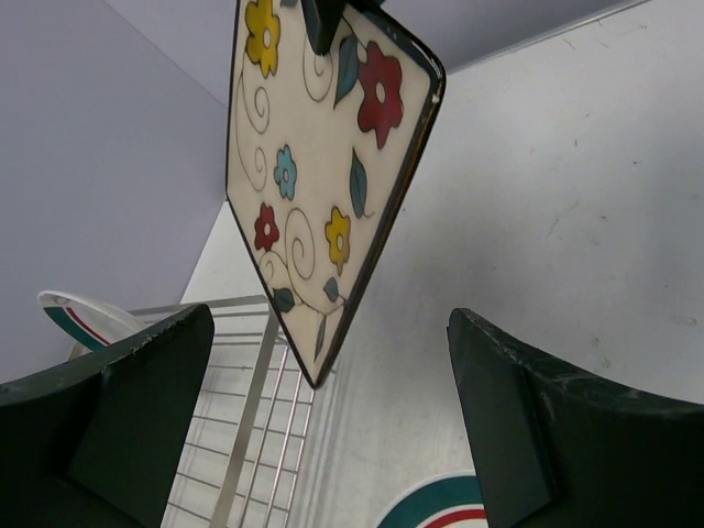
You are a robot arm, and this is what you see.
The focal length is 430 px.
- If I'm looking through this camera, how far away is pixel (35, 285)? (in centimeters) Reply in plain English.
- 56.2 centimeters or so.
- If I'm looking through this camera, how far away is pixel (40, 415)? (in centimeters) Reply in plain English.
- 6.8 centimeters or so.
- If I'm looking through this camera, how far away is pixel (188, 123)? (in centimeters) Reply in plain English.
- 72.3 centimeters or so.
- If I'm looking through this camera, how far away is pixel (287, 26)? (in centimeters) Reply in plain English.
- 24.2 centimeters or so.
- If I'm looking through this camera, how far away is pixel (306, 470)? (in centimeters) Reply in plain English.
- 39.9 centimeters or so.
